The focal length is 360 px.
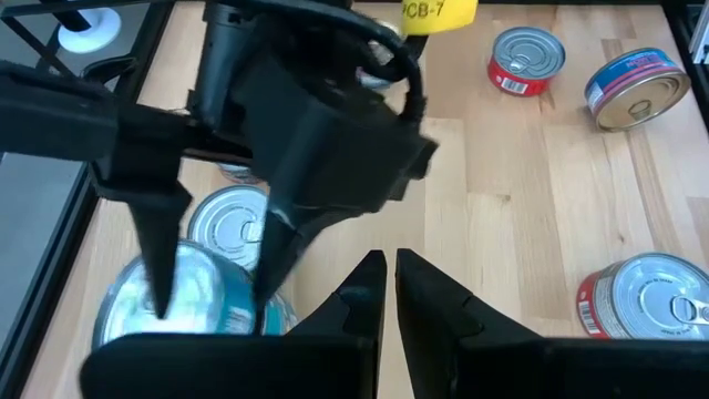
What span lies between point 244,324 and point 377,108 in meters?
0.14

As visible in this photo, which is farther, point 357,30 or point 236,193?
point 236,193

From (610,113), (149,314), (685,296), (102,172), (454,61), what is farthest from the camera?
(454,61)

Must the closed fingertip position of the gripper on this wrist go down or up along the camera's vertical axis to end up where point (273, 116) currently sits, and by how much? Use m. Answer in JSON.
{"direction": "up", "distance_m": 0.049}

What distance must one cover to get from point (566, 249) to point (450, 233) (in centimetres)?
12.0

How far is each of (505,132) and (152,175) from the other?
396 millimetres

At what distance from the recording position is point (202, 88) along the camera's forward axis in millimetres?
147

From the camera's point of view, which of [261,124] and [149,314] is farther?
[149,314]

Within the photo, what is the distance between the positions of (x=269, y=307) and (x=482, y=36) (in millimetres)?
456

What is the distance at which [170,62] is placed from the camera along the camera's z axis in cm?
49.1

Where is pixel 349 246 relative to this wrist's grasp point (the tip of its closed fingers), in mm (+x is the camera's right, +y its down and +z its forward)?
(-19, 28, 271)

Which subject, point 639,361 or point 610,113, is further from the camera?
point 610,113

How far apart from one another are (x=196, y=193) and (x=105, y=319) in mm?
182

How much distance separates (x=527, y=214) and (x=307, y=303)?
0.826 feet

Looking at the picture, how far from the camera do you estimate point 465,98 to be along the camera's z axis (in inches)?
17.75

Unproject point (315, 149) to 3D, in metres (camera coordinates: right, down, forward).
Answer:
(-0.014, -0.017, 0.116)

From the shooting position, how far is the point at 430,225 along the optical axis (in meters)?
0.39

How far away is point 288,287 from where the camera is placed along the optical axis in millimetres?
328

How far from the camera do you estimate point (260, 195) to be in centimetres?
32.6

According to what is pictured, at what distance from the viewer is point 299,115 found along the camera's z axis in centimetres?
11.9

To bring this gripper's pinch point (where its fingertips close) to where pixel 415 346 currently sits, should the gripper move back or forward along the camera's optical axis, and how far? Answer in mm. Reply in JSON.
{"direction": "back", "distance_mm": 29}

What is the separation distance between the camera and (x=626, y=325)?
11.27 inches

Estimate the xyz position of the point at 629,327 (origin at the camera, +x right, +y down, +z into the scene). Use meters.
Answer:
(0.219, 0.101, 0.285)

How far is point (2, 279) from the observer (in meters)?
0.43

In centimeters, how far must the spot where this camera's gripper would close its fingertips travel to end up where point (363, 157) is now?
3.6

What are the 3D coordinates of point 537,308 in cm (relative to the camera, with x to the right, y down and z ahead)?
(17.6, 10.4, 34.8)

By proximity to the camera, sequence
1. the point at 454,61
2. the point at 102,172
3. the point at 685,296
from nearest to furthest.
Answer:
the point at 102,172
the point at 685,296
the point at 454,61
